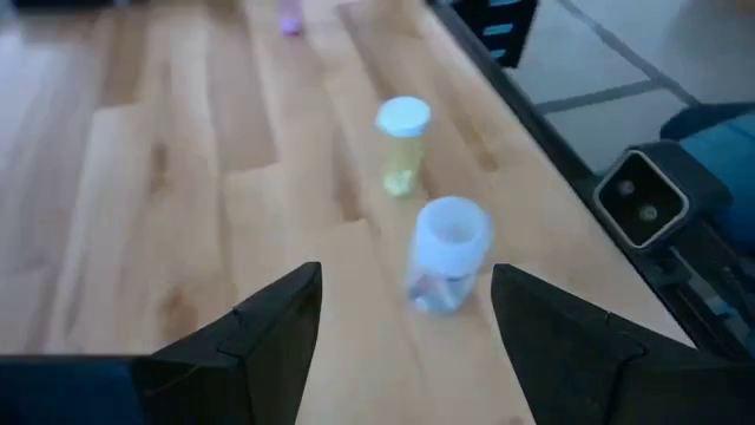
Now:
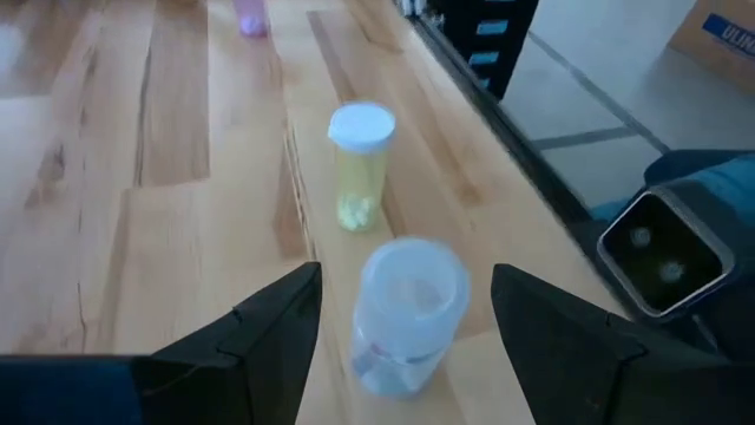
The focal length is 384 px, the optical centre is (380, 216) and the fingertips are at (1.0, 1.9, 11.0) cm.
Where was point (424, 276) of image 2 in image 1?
[459, 223]
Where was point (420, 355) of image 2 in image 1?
[456, 277]
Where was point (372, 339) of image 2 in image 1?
[422, 267]
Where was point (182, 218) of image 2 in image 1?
[265, 195]
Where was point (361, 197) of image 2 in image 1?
[403, 170]
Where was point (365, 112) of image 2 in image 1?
[405, 104]
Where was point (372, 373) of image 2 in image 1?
[422, 297]
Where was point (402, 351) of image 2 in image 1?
[444, 273]
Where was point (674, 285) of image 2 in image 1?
[651, 223]
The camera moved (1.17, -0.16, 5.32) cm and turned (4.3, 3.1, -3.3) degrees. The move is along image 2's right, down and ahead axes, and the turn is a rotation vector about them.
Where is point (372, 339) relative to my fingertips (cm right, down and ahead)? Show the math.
Match in image 1: (422, 267)
Lens distortion: small
With the camera's turn undone = (422, 267) rotated by (-4.3, -3.1, 3.3) degrees = (398, 298)
Disparity in y = 298 − 339 = -41 px
Pixels from centre = 298 − 216 = 82 px
Depth = (focal length × move down − pixels from centre × move ahead) / disparity = (384 × (-0.16) − 82 × 5.32) / (-41) = (-61.44 − 436.24) / (-41) = -497.68 / (-41) = 12.1 cm
Right of the camera = (x − centre x) × depth / focal length = (372 − 380) × 12.1 / 384 = -0.3 cm
Down from the camera = (y − centre y) × depth / focal length = (339 − 216) × 12.1 / 384 = 3.9 cm
Offset = (right, down, depth) − fingertips = (-0.3, 3.9, 12.1) − (1.0, 1.9, 11.0) = (-1.3, 2.0, 1.1) cm
If I closed now, would that point be between the fingertips? no
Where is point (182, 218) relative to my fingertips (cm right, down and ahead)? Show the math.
Match in image 1: (265, 195)
Lens distortion: small
With the camera's turn undone = (265, 195) rotated by (-4.3, -3.1, 3.3) degrees = (243, 216)
Disparity in x = 243 − 182 = 61 px
Pixels from centre = 243 − 380 = -137 px
Depth = (focal length × move right − pixels from centre × move ahead) / disparity = (384 × 1.17 − (-137) × 5.32) / 61 = (449.28 − (-728.84)) / 61 = 1178.12 / 61 = 19.3 cm
Right of the camera = (x − centre x) × depth / focal length = (182 − 380) × 19.3 / 384 = -10.0 cm
Down from the camera = (y − centre y) × depth / focal length = (218 − 216) × 19.3 / 384 = 0.1 cm
Offset = (right, down, depth) − fingertips = (-10.0, 0.1, 19.3) − (1.0, 1.9, 11.0) = (-11.0, -1.8, 8.3) cm
If I closed now, would that point be between the fingertips? no
